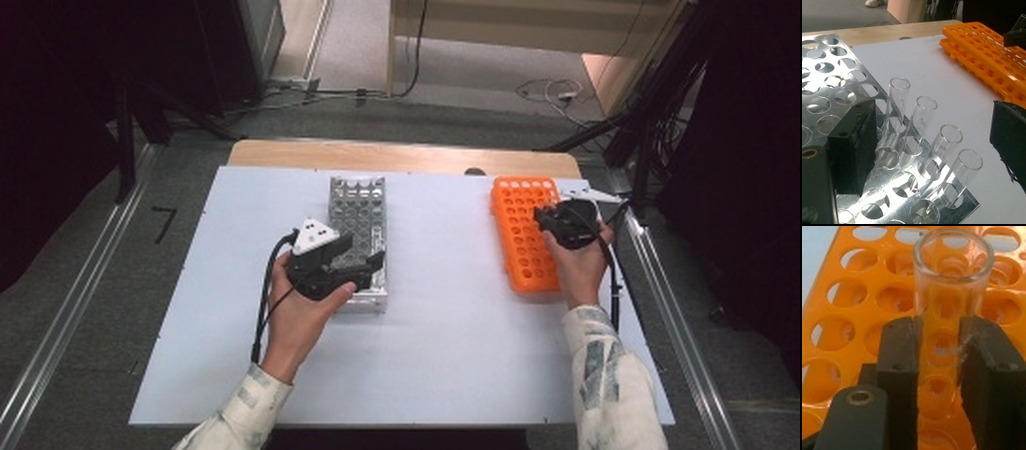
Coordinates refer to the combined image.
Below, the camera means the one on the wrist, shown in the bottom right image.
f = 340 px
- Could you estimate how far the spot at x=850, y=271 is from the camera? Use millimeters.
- 159 mm
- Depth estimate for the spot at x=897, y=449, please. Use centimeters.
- 8.0 cm
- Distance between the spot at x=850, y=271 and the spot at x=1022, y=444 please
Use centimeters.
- 11.3 cm
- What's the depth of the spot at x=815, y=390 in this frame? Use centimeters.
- 12.4 cm
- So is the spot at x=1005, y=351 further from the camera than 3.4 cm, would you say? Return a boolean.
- True
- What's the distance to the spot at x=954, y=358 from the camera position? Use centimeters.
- 8.8 cm
